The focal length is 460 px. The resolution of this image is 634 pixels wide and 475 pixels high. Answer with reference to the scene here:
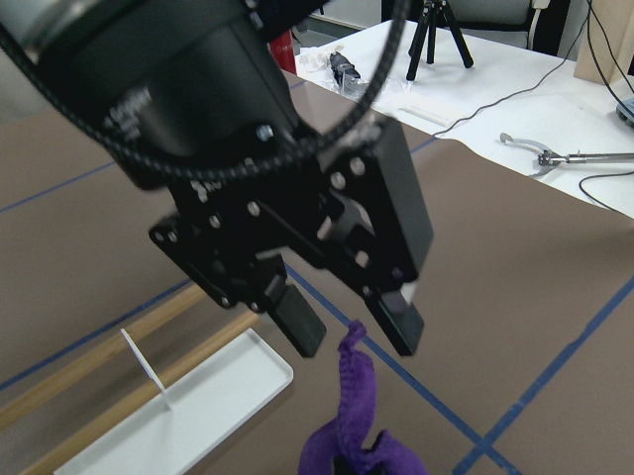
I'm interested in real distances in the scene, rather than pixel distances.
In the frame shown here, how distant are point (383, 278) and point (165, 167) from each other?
0.323 ft

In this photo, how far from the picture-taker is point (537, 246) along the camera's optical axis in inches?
24.34

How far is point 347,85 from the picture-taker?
1.215 m

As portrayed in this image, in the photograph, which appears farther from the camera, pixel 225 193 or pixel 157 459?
pixel 157 459

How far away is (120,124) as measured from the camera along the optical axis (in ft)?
0.538

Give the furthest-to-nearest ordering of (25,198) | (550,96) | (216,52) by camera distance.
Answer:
(550,96) > (25,198) > (216,52)

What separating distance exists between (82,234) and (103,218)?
0.144 ft

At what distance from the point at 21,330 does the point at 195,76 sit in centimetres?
60.3

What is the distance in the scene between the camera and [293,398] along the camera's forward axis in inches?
19.36

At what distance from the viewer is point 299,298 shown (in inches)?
10.27

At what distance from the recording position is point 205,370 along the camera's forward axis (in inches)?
20.81

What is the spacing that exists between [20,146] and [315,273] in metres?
0.803

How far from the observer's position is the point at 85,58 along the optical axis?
153 mm

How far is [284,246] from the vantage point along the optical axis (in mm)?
203

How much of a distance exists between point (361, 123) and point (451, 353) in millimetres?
397

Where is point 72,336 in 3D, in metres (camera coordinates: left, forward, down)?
(0.318, 0.593, 0.131)

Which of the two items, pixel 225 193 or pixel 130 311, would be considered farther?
pixel 130 311

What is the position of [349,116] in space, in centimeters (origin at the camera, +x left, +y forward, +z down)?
(-1.1, 15.9, -4.2)

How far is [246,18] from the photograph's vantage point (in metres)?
0.171

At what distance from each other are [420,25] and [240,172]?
1.283 metres

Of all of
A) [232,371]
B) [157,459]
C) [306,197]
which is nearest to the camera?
[306,197]

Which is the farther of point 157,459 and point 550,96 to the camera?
point 550,96

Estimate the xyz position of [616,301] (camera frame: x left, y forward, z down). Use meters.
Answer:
(-0.352, 0.539, 0.077)
